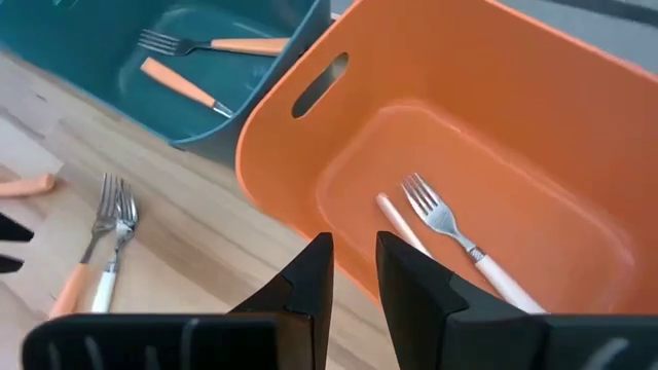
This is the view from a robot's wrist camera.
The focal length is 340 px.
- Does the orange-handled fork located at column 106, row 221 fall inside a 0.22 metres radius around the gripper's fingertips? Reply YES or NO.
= NO
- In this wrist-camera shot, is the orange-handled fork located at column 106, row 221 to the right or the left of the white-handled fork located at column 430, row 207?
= left
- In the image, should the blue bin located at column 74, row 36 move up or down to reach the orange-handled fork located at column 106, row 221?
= down
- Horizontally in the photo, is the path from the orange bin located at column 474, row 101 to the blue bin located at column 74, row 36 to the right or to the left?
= left
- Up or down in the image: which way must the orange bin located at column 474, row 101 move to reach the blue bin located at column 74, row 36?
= up
